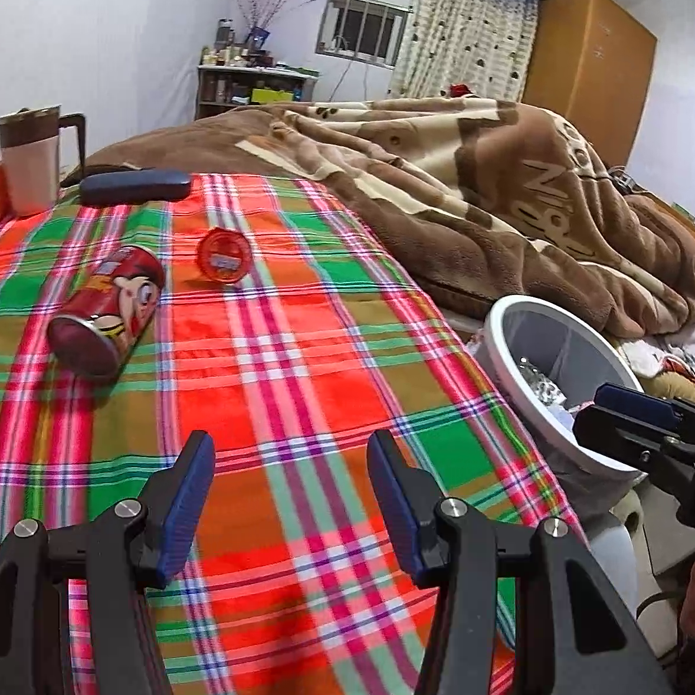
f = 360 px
If a robot asked for the rightmost of the lidded mug @ <29, 160> and the small red-lidded cup @ <222, 256> picked the lidded mug @ <29, 160>, did it make a mistake?
a: yes
b: no
a: yes
A robot reported the lidded mug @ <29, 160> as the more distant object compared with the red drink can @ <102, 317>. Was that report accurate?
a: no
b: yes
b: yes
If the camera's view of one object were obstructed by the other after lining them up, which would be getting obstructed, the red drink can @ <102, 317> or the lidded mug @ <29, 160>?
a: the red drink can
b: the lidded mug
b: the lidded mug
With a horizontal ruler's zero at the left edge of the photo, which has the larger reading, the small red-lidded cup @ <222, 256> or the lidded mug @ <29, 160>?
a: the lidded mug
b: the small red-lidded cup
b: the small red-lidded cup
Suppose you tipped the photo onto its side so its top edge faced right. Which of the red drink can @ <102, 317> or the lidded mug @ <29, 160> would sit nearer the right edge?
a: the red drink can
b: the lidded mug
b: the lidded mug
